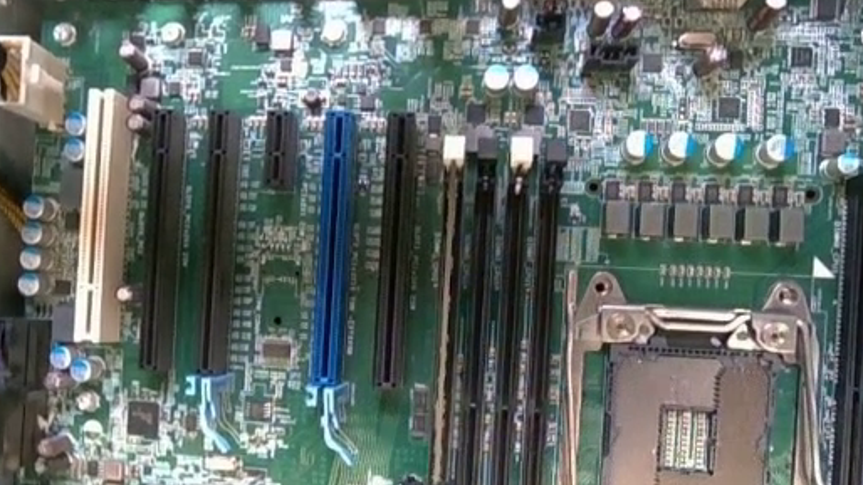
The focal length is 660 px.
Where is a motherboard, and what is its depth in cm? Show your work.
Position in the image: (502, 242)
Endpoints: (23, 275), (847, 302)
Size in the image = sqrt((847 - 23)**2 + (302 - 275)**2) = 824 px
Actual size ~ 27.2 cm
Distance = focal length * actual size / size in the image = 660 * 27.2 / 824 = 21.8 cm
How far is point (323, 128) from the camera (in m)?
0.23
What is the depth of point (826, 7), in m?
0.20
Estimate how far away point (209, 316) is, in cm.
22.5
